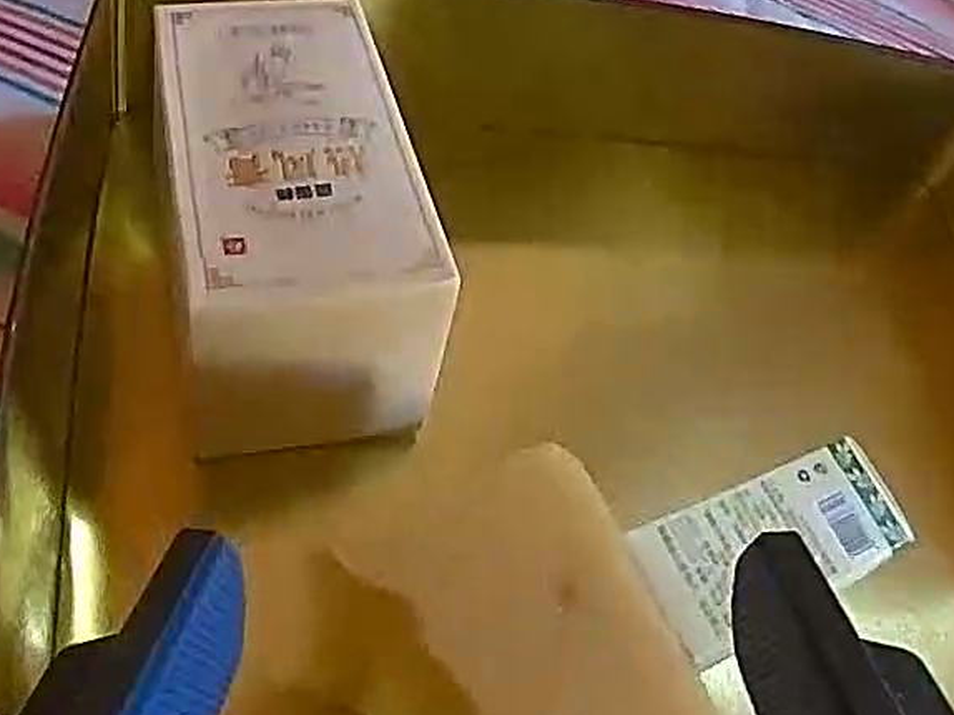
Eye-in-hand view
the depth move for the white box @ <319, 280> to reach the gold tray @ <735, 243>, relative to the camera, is farther
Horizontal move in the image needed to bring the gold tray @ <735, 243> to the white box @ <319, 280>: left.
